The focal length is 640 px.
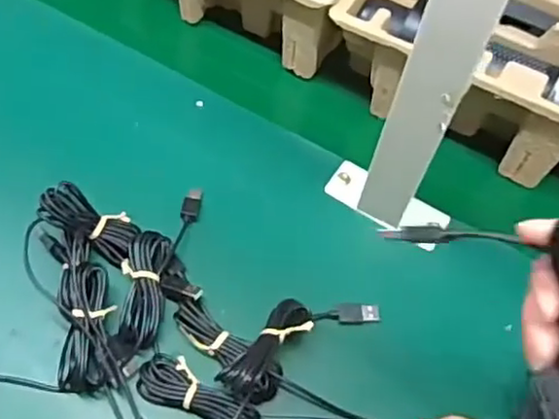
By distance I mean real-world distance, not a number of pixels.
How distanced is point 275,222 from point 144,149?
0.461 ft

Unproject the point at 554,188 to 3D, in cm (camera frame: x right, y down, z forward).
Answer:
(24.5, -2.2, 60.9)

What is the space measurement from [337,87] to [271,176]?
5.07 inches

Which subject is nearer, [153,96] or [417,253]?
[417,253]

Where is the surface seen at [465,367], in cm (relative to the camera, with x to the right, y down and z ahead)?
(12.4, 10.6, 46.5)

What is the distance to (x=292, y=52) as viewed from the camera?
2.000 feet

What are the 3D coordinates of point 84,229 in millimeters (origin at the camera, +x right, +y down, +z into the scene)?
(-152, 16, 487)

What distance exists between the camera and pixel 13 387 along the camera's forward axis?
1.502ft

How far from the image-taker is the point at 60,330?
1.544ft

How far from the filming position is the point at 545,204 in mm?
615

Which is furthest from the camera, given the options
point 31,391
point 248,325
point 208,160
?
point 208,160

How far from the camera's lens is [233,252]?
535mm

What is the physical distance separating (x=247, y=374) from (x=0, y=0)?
496 mm

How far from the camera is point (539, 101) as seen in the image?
1.649 feet

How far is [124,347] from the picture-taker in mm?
468

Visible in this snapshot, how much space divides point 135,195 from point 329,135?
0.695 feet

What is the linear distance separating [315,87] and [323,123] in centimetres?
3.9

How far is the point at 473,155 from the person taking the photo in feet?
2.048

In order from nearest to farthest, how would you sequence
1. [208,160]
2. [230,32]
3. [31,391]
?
[31,391]
[208,160]
[230,32]

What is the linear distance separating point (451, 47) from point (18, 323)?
35.9cm

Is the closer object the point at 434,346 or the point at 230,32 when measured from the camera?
the point at 434,346

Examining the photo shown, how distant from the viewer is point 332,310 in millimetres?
503

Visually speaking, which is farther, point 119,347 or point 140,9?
point 140,9
